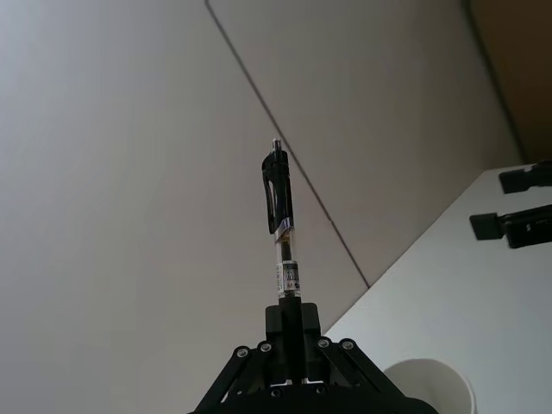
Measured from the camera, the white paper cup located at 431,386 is 285 millimeters away.
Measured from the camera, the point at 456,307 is 480 millimeters away.
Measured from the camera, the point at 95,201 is 429 millimeters away.
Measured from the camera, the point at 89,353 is 416 millimeters away.
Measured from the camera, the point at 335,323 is 588 millimeters away.
